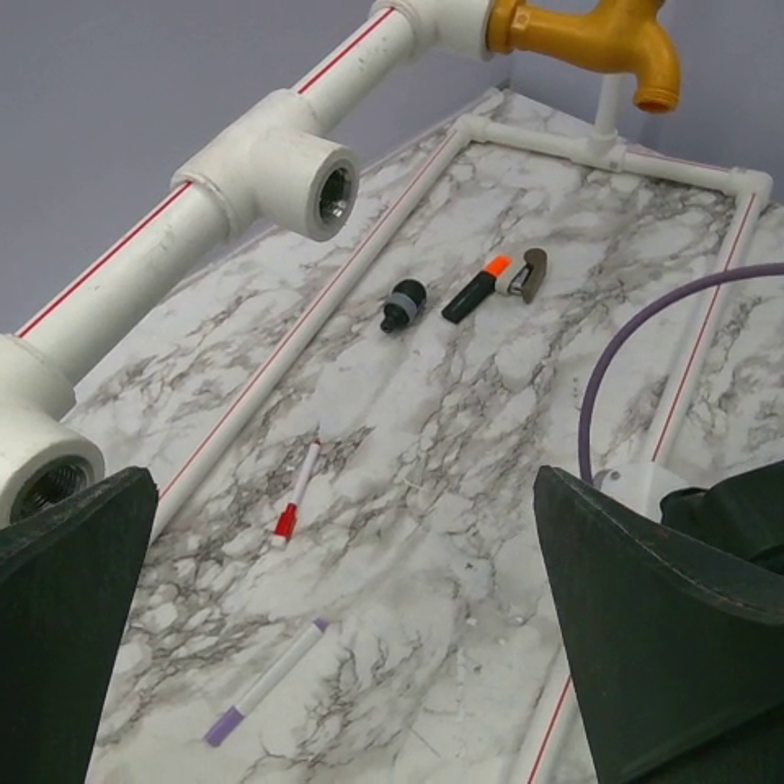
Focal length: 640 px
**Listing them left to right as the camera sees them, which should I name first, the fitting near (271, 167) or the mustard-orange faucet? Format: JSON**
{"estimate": "the fitting"}

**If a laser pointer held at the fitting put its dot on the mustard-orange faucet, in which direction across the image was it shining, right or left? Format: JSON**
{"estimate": "right"}

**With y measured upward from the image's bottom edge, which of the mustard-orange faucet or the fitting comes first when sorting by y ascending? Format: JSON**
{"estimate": "the fitting"}

